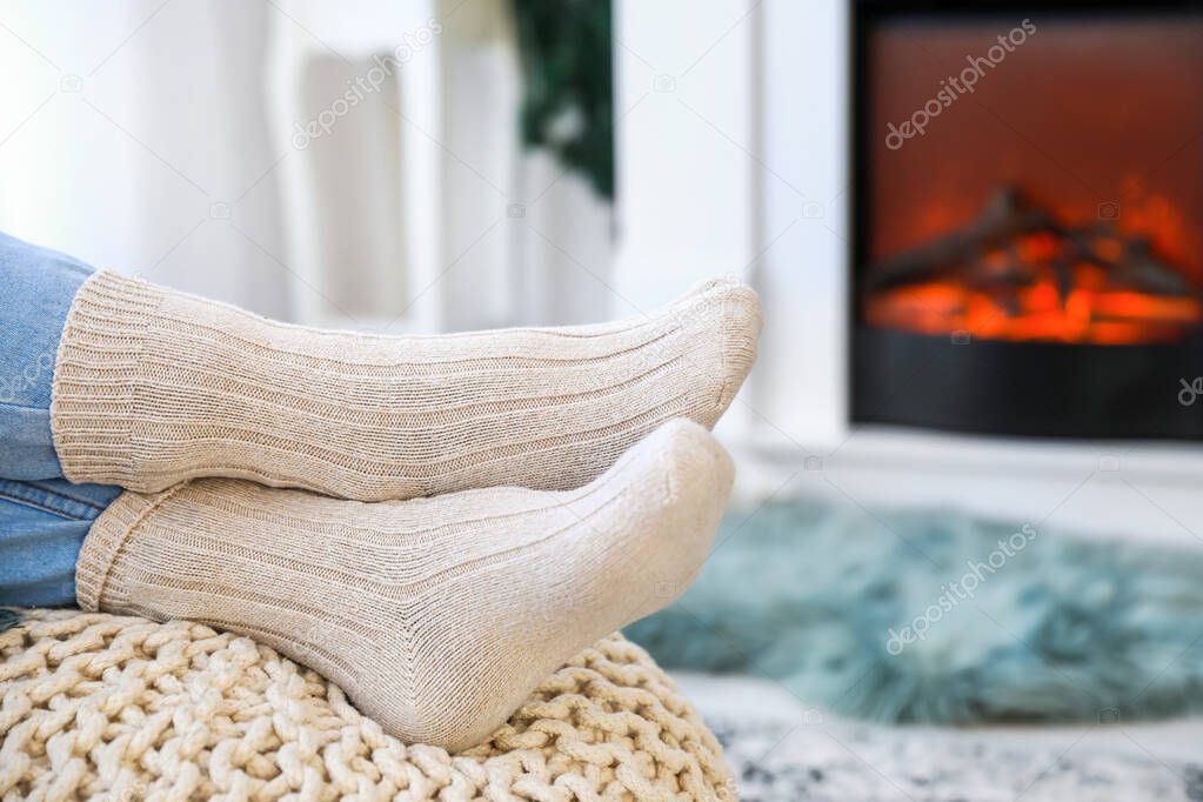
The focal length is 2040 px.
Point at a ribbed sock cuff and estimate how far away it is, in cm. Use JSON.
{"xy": [101, 376], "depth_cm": 107.0}
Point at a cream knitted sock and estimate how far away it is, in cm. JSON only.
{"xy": [378, 393], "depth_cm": 109.8}
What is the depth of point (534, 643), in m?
1.02
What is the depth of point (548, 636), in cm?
101.8
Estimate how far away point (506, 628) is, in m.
1.02
